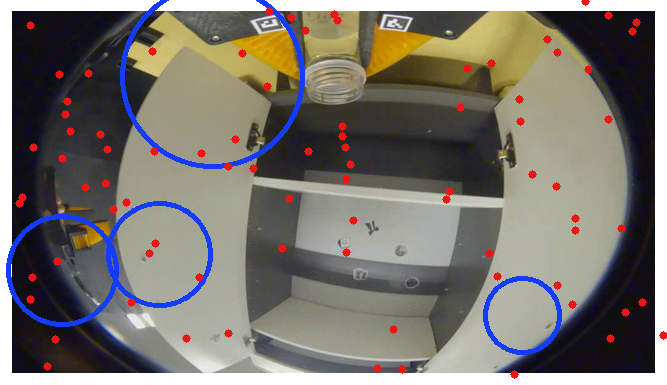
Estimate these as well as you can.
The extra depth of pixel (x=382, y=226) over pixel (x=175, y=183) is 14 inches.
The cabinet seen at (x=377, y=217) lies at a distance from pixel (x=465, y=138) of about 15 inches.
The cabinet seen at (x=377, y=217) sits 23 inches from the camera.
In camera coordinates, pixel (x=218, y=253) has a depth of 13 inches.
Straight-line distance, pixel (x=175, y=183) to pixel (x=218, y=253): 7 inches.
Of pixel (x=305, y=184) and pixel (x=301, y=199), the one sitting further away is pixel (x=301, y=199).
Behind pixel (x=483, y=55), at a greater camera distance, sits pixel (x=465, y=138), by 8 inches.
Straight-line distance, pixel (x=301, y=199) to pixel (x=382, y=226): 11 inches.
